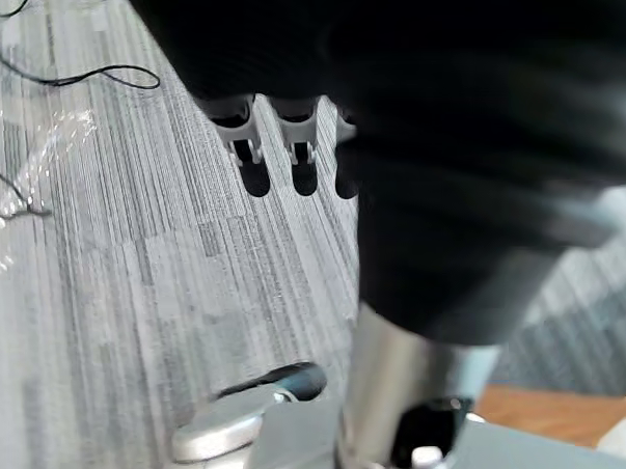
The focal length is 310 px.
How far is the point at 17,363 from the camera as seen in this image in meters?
0.504

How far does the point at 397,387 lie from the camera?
0.089 m

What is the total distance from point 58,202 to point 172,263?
0.804 feet

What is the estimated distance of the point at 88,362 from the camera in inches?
20.47

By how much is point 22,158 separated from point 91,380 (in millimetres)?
449

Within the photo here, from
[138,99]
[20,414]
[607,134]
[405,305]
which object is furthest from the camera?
[138,99]

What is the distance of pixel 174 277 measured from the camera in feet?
1.909

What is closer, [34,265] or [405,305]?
[405,305]

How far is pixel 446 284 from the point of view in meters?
0.072

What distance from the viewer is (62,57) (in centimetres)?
70.3

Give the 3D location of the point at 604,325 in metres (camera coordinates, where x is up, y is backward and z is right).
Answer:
(-0.192, -0.649, 0.616)

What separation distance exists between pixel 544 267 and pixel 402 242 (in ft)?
0.104

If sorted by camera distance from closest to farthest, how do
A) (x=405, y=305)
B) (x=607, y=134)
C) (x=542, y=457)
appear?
(x=607, y=134), (x=405, y=305), (x=542, y=457)

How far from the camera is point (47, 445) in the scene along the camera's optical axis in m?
0.476

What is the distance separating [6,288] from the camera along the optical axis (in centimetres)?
54.0

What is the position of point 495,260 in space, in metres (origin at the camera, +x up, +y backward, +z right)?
(-0.006, -0.067, 0.039)

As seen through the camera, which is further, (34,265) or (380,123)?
(34,265)

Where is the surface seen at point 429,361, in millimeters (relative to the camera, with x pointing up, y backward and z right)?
(-33, -81, 30)

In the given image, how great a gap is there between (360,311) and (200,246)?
56.1 centimetres

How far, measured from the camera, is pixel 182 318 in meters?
0.562

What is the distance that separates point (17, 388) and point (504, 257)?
2.307 ft

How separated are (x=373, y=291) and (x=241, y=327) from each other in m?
0.530
